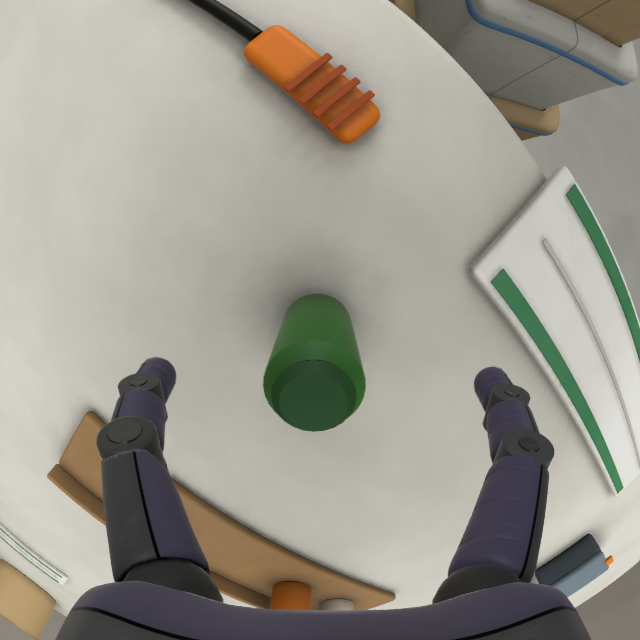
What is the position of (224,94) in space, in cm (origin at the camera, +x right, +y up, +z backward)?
(-6.4, 15.2, -17.5)

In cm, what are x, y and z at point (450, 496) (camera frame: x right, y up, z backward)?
(13.8, -18.7, -29.1)

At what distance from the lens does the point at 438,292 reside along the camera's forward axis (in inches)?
8.65

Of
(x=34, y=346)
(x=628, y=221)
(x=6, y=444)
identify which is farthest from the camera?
(x=628, y=221)

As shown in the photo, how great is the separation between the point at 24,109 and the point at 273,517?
1.580 feet

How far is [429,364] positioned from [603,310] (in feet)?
0.568

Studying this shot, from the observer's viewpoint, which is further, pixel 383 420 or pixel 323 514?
pixel 323 514

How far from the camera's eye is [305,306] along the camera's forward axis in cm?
19.1

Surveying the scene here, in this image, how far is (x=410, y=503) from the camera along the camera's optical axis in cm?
29.2

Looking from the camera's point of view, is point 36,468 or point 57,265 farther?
point 36,468

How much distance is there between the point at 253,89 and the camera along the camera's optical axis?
0.574 feet

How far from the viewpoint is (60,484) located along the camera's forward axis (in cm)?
25.7

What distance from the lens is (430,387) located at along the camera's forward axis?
245mm

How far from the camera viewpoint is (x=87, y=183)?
192mm

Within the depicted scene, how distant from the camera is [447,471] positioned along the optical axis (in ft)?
0.909

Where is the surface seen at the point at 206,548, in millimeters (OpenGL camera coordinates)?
(-137, -276, -308)

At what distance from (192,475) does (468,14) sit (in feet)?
1.874

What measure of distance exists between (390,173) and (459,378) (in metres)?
0.165

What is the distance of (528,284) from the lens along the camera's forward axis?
0.669 ft

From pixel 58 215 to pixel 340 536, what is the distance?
426 millimetres

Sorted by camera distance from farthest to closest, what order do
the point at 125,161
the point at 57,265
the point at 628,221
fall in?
the point at 628,221
the point at 57,265
the point at 125,161

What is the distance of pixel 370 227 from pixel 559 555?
2.155 ft

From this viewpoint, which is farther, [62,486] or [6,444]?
[6,444]
